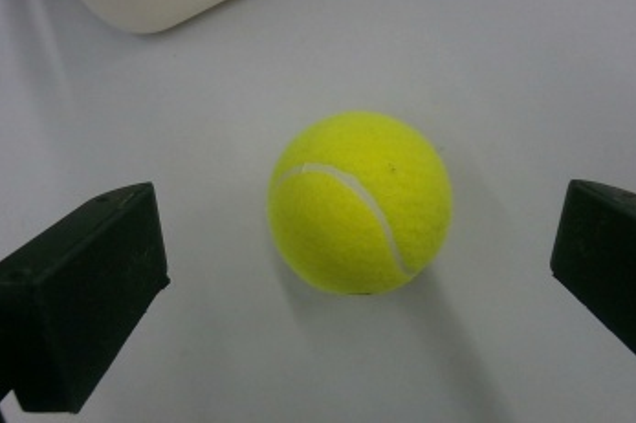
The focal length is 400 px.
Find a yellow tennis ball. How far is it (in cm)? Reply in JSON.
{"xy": [360, 204], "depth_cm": 11.8}
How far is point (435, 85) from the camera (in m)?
0.197
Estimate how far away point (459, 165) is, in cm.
18.4
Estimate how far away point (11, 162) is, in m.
0.210
